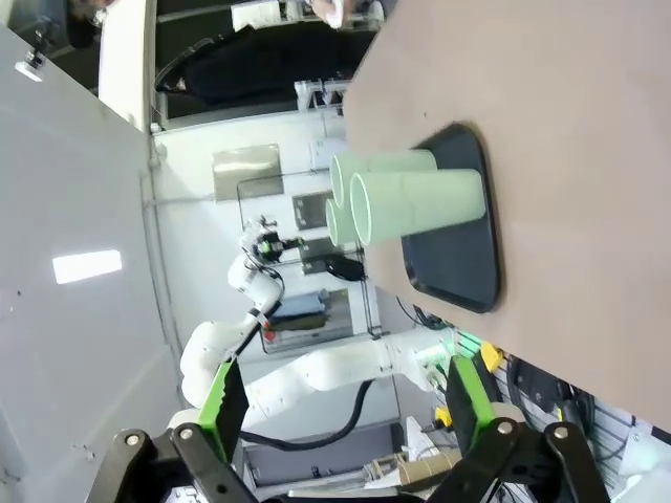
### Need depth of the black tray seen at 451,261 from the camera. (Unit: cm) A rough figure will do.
58 centimeters

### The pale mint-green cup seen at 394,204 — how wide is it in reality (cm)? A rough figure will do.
7 centimeters

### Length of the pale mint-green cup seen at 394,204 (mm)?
170 millimeters

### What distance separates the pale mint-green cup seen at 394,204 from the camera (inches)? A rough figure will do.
16 inches

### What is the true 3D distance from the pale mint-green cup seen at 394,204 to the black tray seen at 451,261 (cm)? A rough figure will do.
21 centimeters

